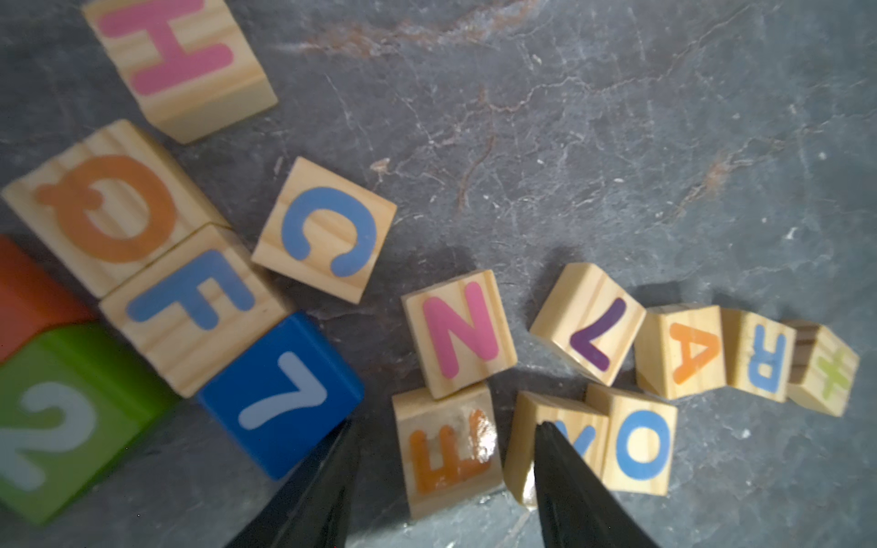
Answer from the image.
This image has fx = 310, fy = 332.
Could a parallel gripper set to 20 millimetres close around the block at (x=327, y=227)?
no

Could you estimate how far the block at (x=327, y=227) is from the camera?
85 millimetres

